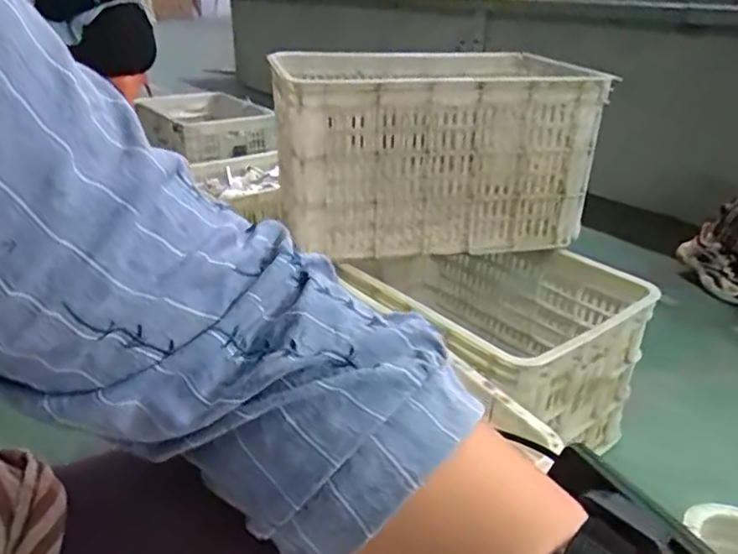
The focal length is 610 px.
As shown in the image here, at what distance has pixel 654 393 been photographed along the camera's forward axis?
1218mm

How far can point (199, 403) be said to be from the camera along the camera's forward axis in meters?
0.257

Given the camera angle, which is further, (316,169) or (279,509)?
(316,169)

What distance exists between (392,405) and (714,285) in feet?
5.020

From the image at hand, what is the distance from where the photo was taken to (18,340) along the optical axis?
22.4 centimetres

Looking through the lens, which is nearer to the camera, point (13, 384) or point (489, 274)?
point (13, 384)

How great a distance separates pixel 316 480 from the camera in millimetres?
236

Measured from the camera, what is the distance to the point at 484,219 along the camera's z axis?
103.0 centimetres

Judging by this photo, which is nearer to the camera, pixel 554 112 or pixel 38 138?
pixel 38 138

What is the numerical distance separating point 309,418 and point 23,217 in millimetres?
125

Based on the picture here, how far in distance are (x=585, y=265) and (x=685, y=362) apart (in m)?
0.461

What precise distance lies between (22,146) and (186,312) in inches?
3.38

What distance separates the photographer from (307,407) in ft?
0.801

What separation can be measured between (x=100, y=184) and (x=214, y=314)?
0.227 feet

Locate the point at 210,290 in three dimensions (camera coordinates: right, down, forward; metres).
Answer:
(-0.067, 0.005, 0.257)

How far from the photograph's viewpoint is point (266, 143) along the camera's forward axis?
79.25 inches

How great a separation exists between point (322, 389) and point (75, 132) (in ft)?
0.431

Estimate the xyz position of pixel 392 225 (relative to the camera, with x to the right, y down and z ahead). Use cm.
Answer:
(4.0, -8.6, 101.0)

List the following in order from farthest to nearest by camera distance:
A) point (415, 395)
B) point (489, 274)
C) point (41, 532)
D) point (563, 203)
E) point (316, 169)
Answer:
point (489, 274) > point (563, 203) > point (316, 169) > point (41, 532) > point (415, 395)

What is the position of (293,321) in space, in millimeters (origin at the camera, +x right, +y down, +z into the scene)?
(-33, 19, 266)

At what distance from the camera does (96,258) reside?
0.220 m

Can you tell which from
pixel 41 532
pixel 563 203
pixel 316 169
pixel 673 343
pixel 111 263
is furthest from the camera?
pixel 673 343

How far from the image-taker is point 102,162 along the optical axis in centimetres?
22.4
